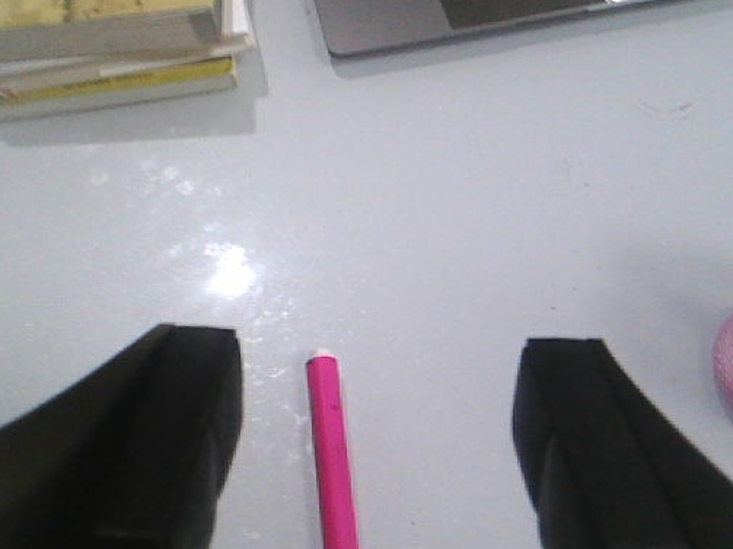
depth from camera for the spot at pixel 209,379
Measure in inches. It's about 4.0 in away.
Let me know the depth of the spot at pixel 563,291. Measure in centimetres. Its depth is about 38.4 cm.
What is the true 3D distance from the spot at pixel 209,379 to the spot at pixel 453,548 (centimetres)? approx 25.8 cm
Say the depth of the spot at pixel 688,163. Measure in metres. Around 0.419 m.
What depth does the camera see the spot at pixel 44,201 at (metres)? Approximately 0.416 m.
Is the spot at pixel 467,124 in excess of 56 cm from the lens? No
